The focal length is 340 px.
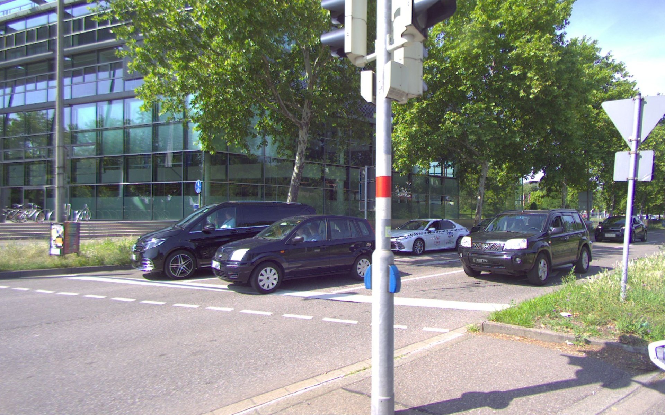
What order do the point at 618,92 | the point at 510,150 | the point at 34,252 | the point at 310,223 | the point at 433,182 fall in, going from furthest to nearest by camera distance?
the point at 433,182 → the point at 510,150 → the point at 34,252 → the point at 310,223 → the point at 618,92

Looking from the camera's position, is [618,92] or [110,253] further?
[110,253]

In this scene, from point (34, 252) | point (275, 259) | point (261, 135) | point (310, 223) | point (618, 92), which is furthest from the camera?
point (261, 135)

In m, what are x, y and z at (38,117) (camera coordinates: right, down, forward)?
(-25.00, -7.55, 28.76)

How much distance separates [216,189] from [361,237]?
61890mm

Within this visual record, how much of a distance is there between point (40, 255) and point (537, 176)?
33460mm

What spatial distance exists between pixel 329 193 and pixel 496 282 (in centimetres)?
3244

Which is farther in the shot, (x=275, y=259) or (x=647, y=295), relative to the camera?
(x=275, y=259)

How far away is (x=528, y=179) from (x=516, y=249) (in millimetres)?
27629

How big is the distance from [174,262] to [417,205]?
42658 millimetres

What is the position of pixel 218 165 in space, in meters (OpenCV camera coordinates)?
(-9.68, -3.52, 28.18)

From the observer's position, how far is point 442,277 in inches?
309

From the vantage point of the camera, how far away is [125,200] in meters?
39.2

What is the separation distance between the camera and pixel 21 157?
27280mm

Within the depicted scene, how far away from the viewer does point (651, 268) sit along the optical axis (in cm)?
605

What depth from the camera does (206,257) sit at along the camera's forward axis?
6.84 metres

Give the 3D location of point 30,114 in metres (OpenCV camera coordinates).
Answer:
(-25.18, -7.61, 28.22)

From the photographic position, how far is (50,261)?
901 centimetres

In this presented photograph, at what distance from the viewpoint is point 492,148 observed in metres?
23.4

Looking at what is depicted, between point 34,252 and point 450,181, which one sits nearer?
point 34,252

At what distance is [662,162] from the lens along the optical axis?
36.9 metres

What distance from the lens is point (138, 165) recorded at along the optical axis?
4500cm

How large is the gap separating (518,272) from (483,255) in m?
1.43
